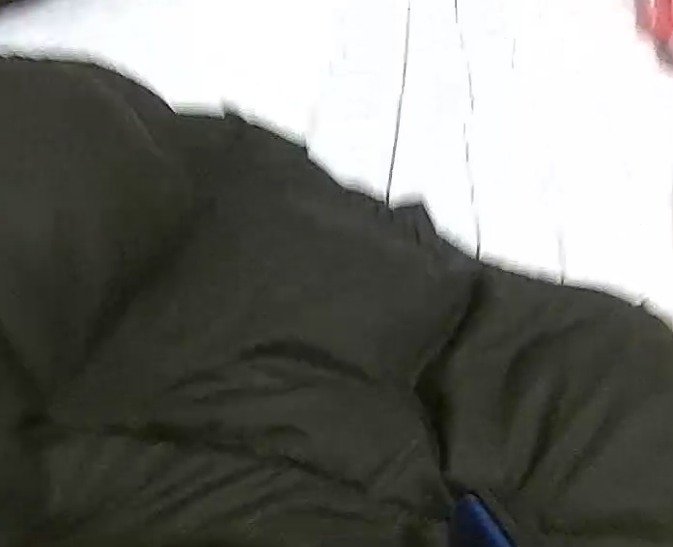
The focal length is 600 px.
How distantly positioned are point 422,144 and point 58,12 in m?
0.359

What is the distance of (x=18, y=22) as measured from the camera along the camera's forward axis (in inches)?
17.87

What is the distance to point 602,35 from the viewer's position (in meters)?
0.665

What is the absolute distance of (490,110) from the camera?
471 mm

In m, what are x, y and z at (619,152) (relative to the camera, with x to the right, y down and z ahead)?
(0.259, -0.110, 0.483)

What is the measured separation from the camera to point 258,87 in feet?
1.370

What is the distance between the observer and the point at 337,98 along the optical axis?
426mm

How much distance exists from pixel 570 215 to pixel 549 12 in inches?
16.51

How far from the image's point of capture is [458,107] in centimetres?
45.8

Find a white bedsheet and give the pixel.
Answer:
(499, 86)

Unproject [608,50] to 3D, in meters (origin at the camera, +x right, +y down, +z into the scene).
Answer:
(0.350, -0.276, 0.646)

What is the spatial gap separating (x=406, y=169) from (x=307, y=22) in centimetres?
23.7

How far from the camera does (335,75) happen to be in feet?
1.486

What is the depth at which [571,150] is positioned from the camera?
457 millimetres

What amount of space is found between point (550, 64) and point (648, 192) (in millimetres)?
210
